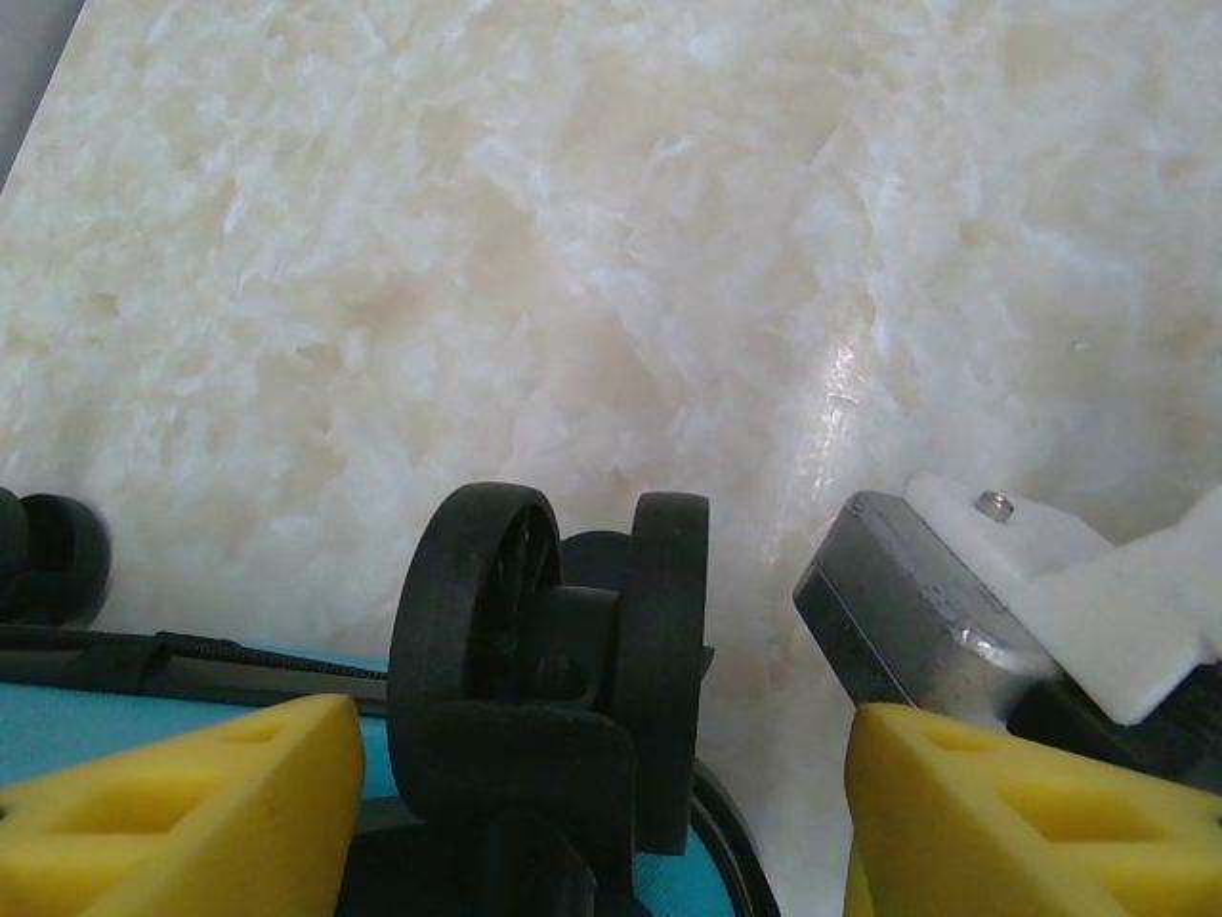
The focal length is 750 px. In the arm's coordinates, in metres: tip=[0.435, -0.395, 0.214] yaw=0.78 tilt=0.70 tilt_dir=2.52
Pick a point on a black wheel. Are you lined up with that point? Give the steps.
Black wheel: at (554, 650)
Going straight down, the gripper lands at: (607, 736)
Error right in the picture ≈ -0.010 m
Error up in the picture ≈ 0.010 m
Picture right, in the arm's axes = (cos(yaw), sin(yaw)) = (cos(0.78), sin(0.78)) = (0.711, 0.703)
Picture up, in the arm's axes = (-sin(yaw), cos(yaw)) = (-0.703, 0.711)
Move = error right * picture right + error up * picture up = -0.010 * (0.711, 0.703) + 0.010 * (-0.703, 0.711) = (-0.014, 0.000) m
Goal = tip + move = (0.435, -0.395) + (-0.014, 0.000) = (0.421, -0.395) m
Distance to move = sqrt((-0.014)^2 + 0.000^2) = 0.014 m
Lined up (within 0.02 m)? 0.014 < 0.02, so yes
